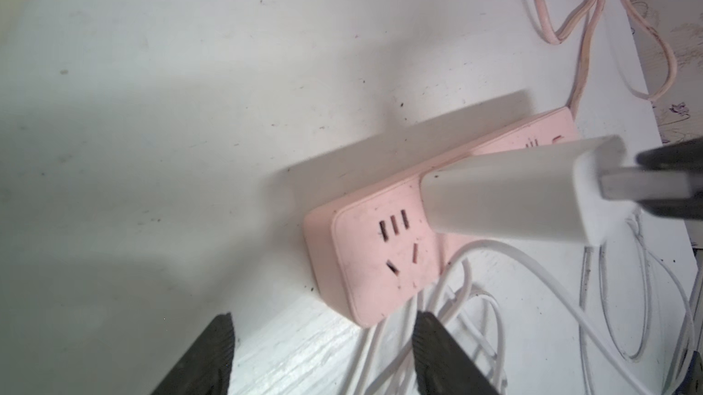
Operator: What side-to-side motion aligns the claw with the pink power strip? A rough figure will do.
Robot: About 2cm right, I think.
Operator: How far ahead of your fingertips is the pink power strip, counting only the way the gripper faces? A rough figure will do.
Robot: Roughly 3cm ahead of the tips.
